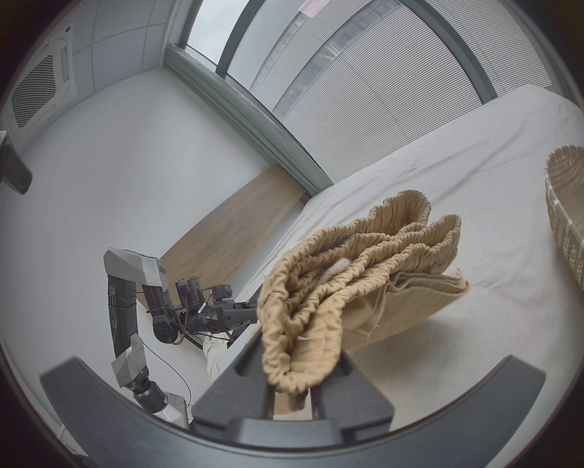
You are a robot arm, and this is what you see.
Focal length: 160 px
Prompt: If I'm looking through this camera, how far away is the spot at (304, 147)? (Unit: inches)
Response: 50.8 inches

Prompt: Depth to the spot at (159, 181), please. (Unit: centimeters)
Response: 87.6 centimeters

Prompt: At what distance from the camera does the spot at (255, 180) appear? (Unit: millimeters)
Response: 1223 millimeters

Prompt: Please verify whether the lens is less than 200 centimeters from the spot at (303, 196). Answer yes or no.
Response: Yes

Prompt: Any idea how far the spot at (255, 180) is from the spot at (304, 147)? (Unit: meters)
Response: 0.534 meters

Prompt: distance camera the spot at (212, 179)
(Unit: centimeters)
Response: 110.5 centimeters

